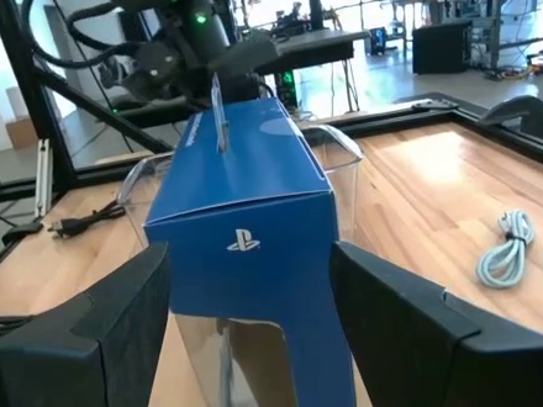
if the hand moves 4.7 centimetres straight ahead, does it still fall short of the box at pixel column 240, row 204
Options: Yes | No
No
